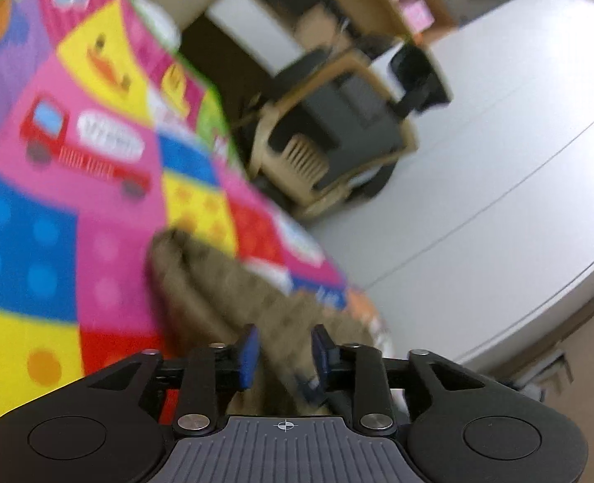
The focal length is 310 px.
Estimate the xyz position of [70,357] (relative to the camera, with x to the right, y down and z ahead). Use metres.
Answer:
(-0.133, 0.066, 0.137)

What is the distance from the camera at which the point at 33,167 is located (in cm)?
17.3

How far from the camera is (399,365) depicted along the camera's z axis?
0.092m

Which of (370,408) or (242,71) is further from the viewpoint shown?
(242,71)

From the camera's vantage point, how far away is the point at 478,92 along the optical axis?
1084mm

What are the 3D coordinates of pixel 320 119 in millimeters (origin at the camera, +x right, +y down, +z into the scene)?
(82, -413, 992)

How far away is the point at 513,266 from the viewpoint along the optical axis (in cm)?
74.7

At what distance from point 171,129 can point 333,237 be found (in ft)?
3.051

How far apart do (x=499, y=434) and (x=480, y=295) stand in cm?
89.3

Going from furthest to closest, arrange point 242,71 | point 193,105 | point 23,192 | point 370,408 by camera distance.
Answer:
point 242,71 > point 193,105 > point 23,192 > point 370,408

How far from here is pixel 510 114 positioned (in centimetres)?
93.6

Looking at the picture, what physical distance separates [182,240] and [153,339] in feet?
0.280

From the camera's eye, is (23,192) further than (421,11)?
No

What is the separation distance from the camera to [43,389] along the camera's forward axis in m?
0.110

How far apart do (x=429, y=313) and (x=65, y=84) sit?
991mm

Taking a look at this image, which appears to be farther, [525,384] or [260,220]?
[525,384]

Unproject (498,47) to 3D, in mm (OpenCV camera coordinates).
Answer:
(1033, -999, 1095)

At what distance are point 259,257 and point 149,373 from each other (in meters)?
0.318

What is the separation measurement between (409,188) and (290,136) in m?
0.485

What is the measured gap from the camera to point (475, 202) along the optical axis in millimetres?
917

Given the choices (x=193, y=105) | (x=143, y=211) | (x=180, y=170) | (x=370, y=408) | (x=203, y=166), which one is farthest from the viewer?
(x=193, y=105)

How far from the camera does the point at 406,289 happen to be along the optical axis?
3.136 ft

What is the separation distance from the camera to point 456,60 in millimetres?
1246
